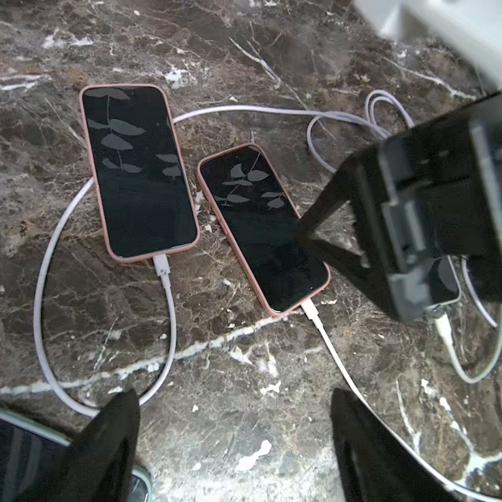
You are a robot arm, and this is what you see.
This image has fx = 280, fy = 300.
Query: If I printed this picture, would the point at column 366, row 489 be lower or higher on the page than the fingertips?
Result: Lower
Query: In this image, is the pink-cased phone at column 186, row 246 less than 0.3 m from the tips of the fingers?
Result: Yes
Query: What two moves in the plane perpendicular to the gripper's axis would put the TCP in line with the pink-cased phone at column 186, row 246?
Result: Left: 0.039 m, down: 0.020 m
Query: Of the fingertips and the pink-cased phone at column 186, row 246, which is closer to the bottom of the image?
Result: The fingertips
